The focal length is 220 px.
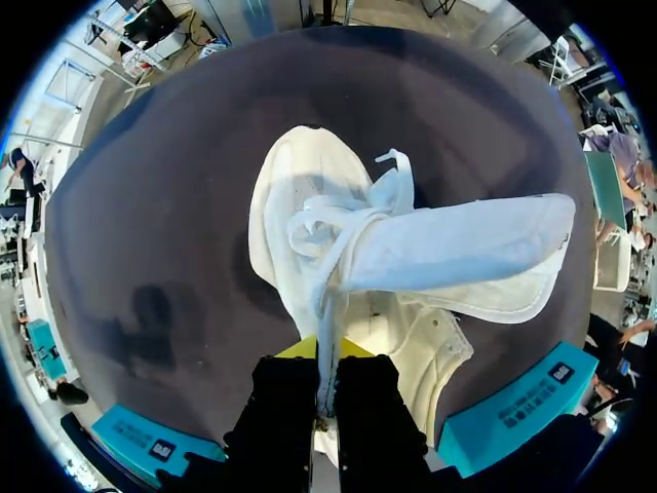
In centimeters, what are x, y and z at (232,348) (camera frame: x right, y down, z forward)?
(-11.4, 11.7, 22.7)

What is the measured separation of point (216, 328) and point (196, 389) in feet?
0.43

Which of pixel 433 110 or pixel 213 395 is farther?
pixel 213 395

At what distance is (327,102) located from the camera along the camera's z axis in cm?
20.6

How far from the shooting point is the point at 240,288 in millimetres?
221

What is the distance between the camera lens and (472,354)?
0.23 m

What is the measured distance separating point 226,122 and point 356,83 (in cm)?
16.4

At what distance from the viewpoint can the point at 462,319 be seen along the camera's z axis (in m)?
0.23

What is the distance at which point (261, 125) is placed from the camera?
208mm

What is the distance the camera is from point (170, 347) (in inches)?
8.98

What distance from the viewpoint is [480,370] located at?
233mm

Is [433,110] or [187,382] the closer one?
[433,110]

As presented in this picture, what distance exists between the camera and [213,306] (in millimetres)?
223

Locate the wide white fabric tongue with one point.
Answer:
(452, 252)

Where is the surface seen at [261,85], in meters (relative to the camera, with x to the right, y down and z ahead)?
(-0.081, -0.206, 0.203)

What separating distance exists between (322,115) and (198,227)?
0.617ft

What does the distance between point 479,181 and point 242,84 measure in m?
0.33

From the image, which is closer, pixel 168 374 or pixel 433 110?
pixel 433 110
